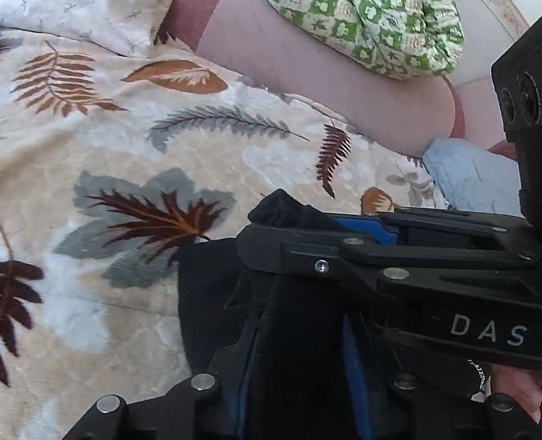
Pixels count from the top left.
range the surface at (429, 189) to the surface at (292, 314): 60.3 cm
front-most of the surface at (172, 23), the surface at (83, 279): The surface at (83, 279)
estimated depth of the surface at (281, 128): 47.1 cm
viewer distance to the surface at (121, 307): 18.9 cm
farthest of the surface at (429, 189) and the surface at (41, 255): The surface at (429, 189)
